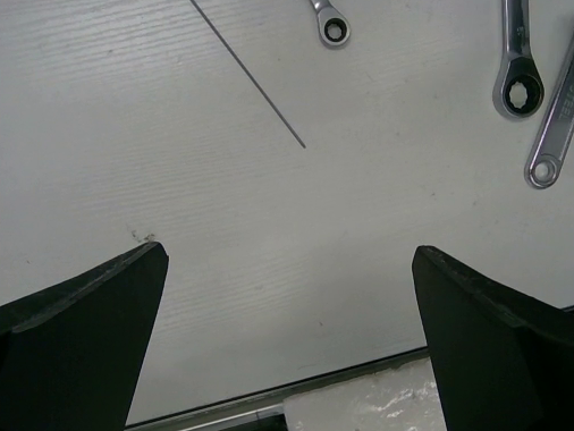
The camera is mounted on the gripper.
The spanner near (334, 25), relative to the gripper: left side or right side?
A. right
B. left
A.
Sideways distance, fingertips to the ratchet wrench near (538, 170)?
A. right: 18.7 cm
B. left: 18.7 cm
A.
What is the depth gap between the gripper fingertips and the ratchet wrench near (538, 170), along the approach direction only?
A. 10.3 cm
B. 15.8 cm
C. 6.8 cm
B.
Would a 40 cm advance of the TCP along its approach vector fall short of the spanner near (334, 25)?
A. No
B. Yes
A.
